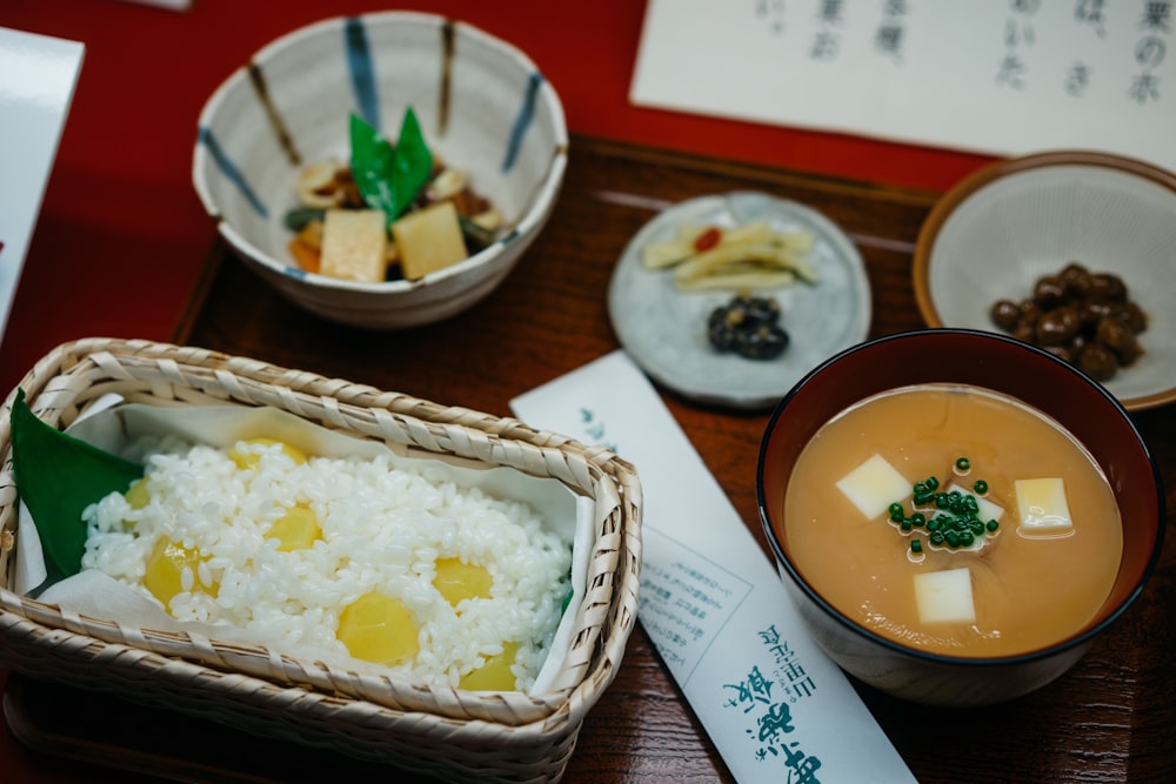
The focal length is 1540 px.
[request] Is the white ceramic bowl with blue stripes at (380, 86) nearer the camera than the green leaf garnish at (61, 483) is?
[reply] No
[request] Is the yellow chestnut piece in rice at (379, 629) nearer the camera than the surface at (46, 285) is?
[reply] Yes
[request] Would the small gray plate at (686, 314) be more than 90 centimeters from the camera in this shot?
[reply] No
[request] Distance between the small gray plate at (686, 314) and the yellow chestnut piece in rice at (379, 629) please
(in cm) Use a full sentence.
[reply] The Euclidean distance from the small gray plate at (686, 314) to the yellow chestnut piece in rice at (379, 629) measures 17.3 centimeters.
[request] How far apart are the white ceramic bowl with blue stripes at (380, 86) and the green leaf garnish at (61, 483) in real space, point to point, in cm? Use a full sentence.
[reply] Measured in 3D, the distance from the white ceramic bowl with blue stripes at (380, 86) to the green leaf garnish at (61, 483) is 20.9 centimeters.
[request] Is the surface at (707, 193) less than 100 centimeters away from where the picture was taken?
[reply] Yes
